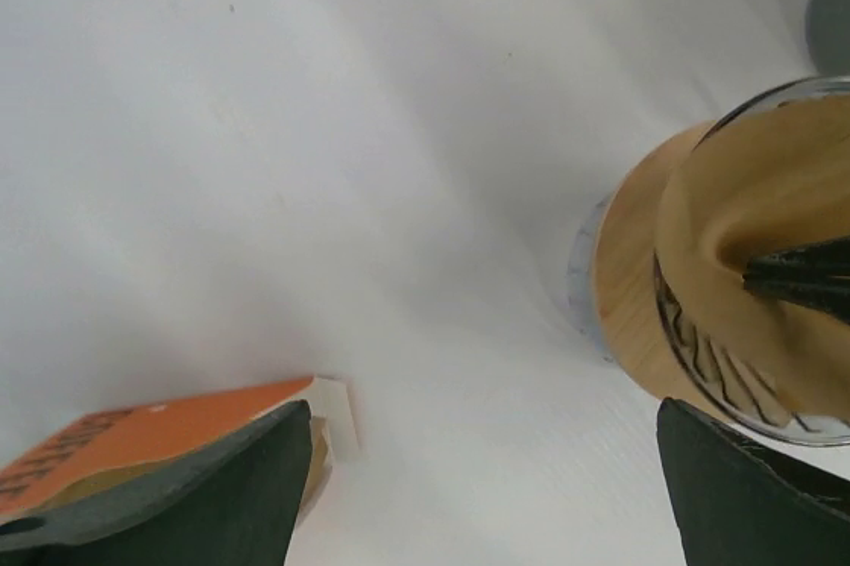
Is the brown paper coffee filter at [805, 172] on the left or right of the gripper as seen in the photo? Right.
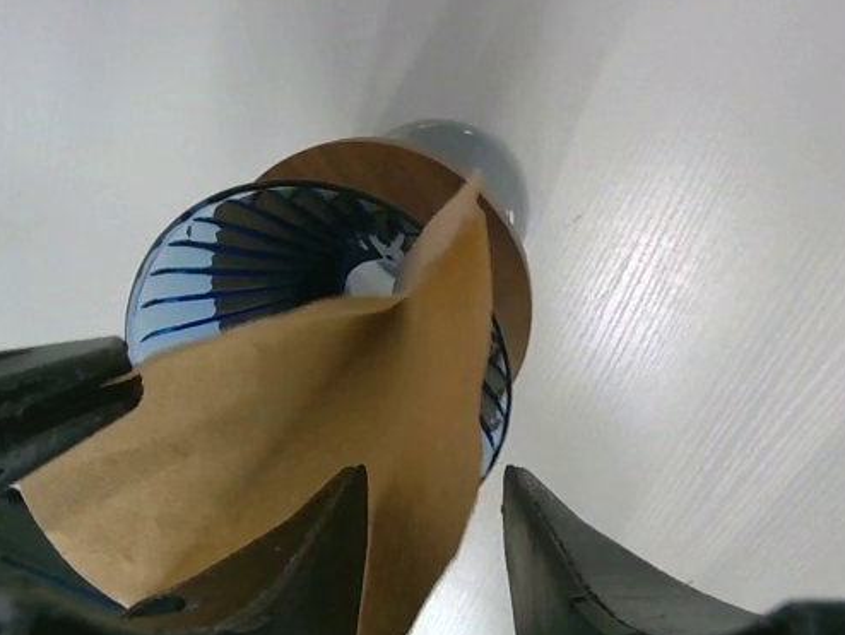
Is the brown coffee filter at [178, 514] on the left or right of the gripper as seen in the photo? Left.
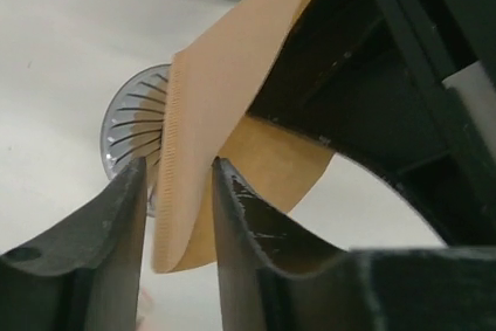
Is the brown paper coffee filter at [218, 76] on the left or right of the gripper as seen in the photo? Right.
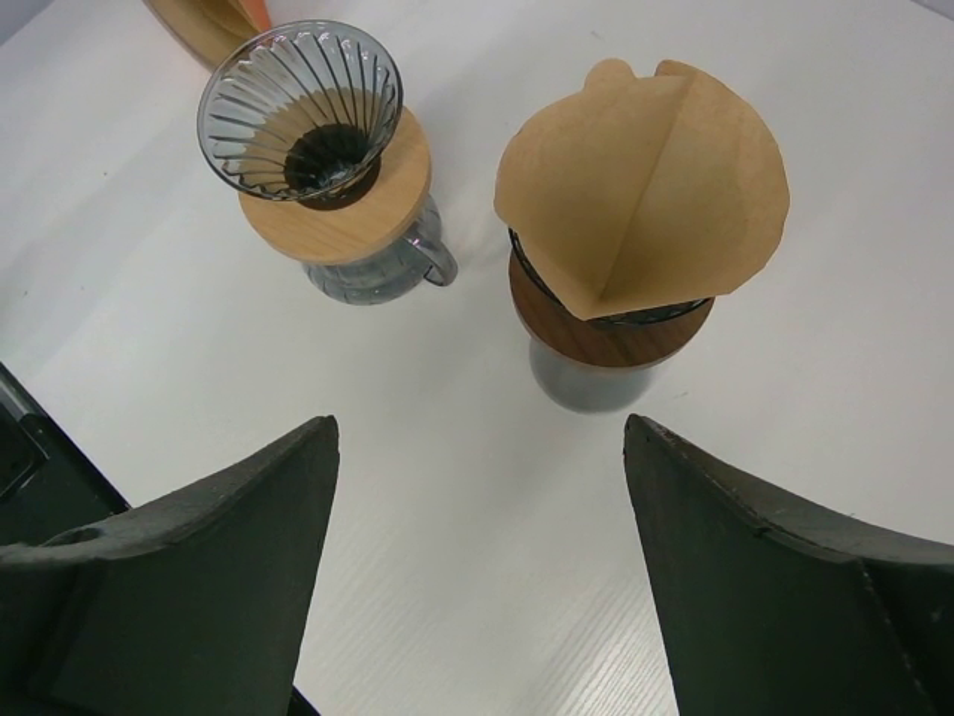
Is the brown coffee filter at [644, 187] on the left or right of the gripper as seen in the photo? Right.
